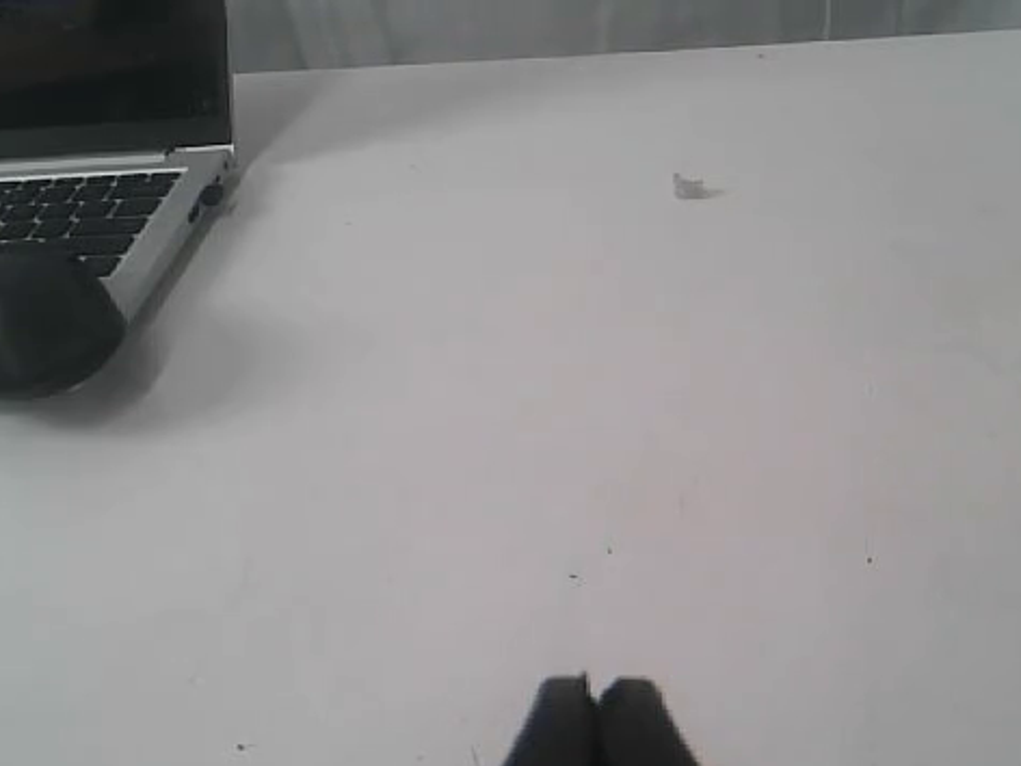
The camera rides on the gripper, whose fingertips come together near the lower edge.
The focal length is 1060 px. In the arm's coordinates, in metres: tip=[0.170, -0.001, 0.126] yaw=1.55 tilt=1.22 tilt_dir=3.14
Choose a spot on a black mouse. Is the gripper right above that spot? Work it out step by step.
Black mouse: pixel (14, 325)
Where the gripper would land: below the picture
Gap right in the picture ~ -0.203 m
Gap up in the picture ~ 0.245 m
Picture right, in the arm's axes = (cos(yaw), sin(yaw)) = (cos(1.55), sin(1.55)) = (0.021, 1.000)
Picture up, in the arm's axes = (-sin(yaw), cos(yaw)) = (-1.000, 0.021)
Move = gap right * picture right + gap up * picture up = -0.203 * (0.021, 1.000) + 0.245 * (-1.000, 0.021) = (-0.249, -0.198) m
Target = tip + move = (0.170, -0.001) + (-0.249, -0.198) = (-0.079, -0.199) m
Distance to move = sqrt((-0.249)**2 + (-0.198)**2) = 0.318 m
Lined up (within 0.02 m)? 0.318 >= 0.02, so no
